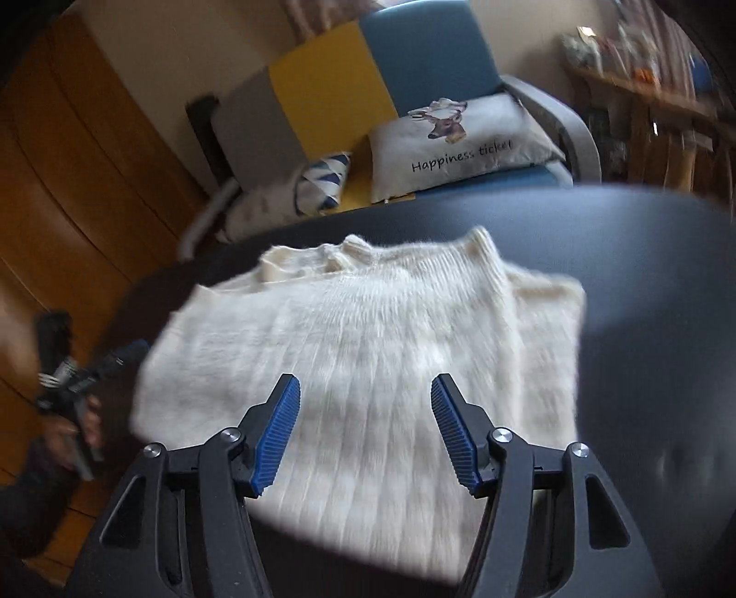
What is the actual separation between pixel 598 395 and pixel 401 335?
14.2 centimetres

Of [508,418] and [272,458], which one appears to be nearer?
[272,458]

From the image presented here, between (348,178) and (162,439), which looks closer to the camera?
(162,439)

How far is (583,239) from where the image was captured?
19.9cm

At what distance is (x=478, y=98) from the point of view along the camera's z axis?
0.658m

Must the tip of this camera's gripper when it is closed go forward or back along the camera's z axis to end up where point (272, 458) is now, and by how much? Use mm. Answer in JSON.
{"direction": "back", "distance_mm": 53}

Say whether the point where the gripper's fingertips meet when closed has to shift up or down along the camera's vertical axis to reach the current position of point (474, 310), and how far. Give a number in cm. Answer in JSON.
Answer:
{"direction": "up", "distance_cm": 3.3}

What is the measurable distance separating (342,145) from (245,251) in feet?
2.131

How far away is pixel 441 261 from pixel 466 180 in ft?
1.769

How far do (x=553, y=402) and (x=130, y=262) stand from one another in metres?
1.576

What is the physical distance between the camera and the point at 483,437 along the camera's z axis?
7.4 centimetres

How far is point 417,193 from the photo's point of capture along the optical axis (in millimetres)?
688

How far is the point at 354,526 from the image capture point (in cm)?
12.4

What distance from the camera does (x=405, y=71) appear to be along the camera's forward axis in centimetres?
65.5

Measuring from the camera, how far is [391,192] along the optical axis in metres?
0.703

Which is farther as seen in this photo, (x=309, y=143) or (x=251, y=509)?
(x=309, y=143)

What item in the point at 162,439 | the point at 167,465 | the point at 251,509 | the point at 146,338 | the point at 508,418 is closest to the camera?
the point at 167,465

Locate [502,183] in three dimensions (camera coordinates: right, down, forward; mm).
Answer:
(332, -293, 574)

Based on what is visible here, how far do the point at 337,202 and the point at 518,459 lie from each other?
78.7cm

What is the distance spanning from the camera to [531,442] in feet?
0.391

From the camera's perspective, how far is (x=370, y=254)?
0.929ft

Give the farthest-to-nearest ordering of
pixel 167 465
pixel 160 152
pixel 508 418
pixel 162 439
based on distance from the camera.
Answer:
pixel 160 152 > pixel 162 439 > pixel 508 418 > pixel 167 465

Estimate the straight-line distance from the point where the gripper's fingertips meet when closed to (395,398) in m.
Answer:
0.040

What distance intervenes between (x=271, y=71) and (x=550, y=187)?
1012 mm

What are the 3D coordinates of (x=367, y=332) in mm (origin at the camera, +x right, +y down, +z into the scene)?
(3, 19, 197)

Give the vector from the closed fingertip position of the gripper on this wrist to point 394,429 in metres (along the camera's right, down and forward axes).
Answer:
(0.017, 0.034, 0.021)

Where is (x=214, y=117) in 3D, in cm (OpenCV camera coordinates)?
(-64.0, -81.2, 88.7)
